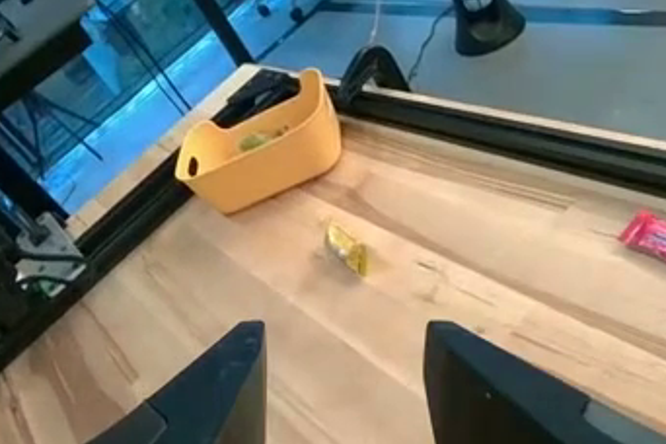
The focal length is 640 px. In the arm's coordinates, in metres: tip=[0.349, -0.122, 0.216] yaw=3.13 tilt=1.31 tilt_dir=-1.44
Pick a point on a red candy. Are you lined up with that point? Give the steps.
Red candy: at (653, 236)
Going straight down, the gripper lands: below the picture
Gap right in the picture ≈ 0.101 m
Gap up in the picture ≈ 0.207 m
Picture right, in the arm's axes = (cos(yaw), sin(yaw)) = (cos(3.13), sin(3.13)) = (-1.000, 0.012)
Picture up, in the arm's axes = (-sin(yaw), cos(yaw)) = (-0.012, -1.000)
Move = gap right × picture right + gap up × picture up = 0.101 × (-1.000, 0.012) + 0.207 × (-0.012, -1.000) = (-0.103, -0.206) m
Target = tip + move = (0.349, -0.122) + (-0.103, -0.206) = (0.246, -0.328) m
Length of the move = √((-0.103)² + (-0.206)²) = 0.230 m
Lined up (within 0.02 m)? 0.230 ≥ 0.02, so no
